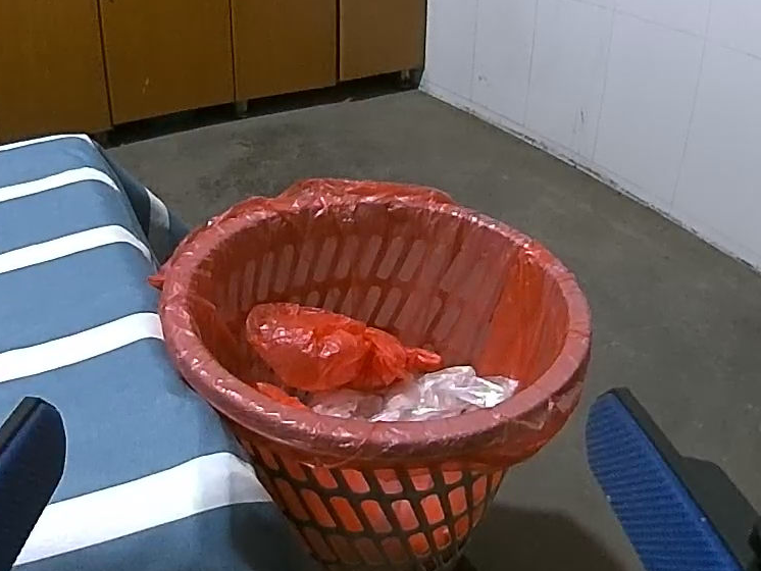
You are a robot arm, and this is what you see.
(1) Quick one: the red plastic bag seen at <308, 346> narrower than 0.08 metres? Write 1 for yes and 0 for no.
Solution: 1
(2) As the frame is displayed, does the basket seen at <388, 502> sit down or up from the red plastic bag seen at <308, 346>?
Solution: down
